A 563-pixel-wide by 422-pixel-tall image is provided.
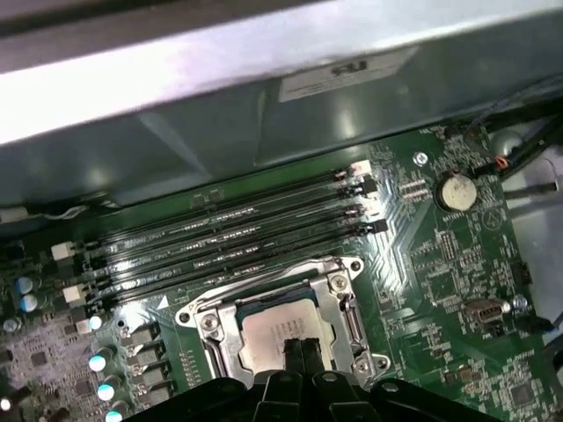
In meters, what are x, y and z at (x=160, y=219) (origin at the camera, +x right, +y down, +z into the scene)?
(-0.062, 0.002, 0.181)

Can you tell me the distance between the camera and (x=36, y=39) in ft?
0.11

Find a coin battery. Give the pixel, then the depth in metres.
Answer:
(455, 190), 0.191 metres

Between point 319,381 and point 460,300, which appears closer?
point 319,381

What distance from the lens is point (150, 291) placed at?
18.0 centimetres

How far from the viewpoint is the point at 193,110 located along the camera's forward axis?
0.258 feet

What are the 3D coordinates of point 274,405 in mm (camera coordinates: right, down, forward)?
(-2, 48, 88)

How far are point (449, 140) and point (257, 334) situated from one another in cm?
15.1

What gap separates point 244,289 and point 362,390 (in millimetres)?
93

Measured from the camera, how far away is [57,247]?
0.521 ft

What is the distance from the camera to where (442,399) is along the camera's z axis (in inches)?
3.69

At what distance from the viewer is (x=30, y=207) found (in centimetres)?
13.9

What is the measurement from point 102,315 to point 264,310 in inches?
3.23

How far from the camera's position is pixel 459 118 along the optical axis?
19.3 centimetres

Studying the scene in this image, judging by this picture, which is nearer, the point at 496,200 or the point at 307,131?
the point at 307,131

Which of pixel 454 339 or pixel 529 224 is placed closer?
pixel 454 339

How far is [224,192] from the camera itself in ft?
0.60

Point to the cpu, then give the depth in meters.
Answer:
(274,331), 0.179 meters

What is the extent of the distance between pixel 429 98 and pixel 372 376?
0.472 feet
